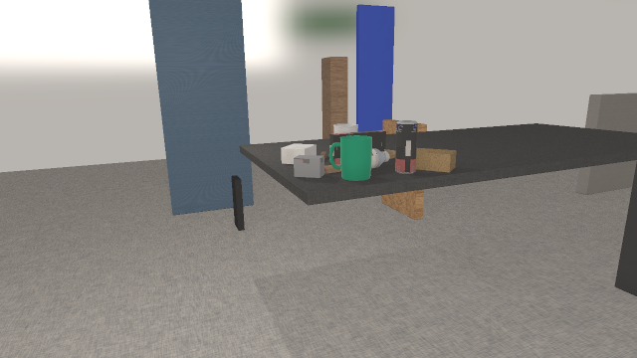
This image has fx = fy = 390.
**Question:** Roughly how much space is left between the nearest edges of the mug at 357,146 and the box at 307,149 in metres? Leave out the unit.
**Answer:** 0.160

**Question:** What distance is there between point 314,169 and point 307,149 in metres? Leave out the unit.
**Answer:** 0.182

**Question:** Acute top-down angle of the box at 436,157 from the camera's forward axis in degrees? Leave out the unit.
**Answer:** 60

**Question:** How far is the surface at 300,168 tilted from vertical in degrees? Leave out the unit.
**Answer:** 0

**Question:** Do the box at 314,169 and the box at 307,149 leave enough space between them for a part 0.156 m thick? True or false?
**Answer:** false

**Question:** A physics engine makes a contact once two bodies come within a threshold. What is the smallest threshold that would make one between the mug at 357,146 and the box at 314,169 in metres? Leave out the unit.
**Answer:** 0.018

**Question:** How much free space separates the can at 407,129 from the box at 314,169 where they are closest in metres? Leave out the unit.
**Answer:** 0.187

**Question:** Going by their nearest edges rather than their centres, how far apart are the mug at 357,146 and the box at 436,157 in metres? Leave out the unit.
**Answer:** 0.126

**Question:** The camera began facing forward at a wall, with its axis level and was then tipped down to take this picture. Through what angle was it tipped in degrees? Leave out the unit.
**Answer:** 14

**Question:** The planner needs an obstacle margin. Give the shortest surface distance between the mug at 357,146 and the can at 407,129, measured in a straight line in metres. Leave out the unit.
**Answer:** 0.078

